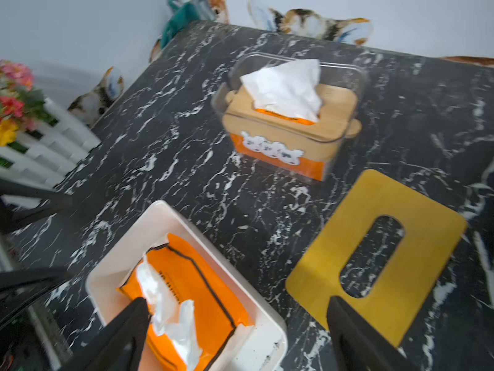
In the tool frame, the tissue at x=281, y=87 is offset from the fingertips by 2.0 in to the right, 3.1 in up and 8.8 in forward.
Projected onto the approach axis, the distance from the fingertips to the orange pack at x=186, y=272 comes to 4.5 in.
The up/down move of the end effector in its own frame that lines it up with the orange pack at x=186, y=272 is 4.1 in down.
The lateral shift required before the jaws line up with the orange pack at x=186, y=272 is 2.5 in to the left.
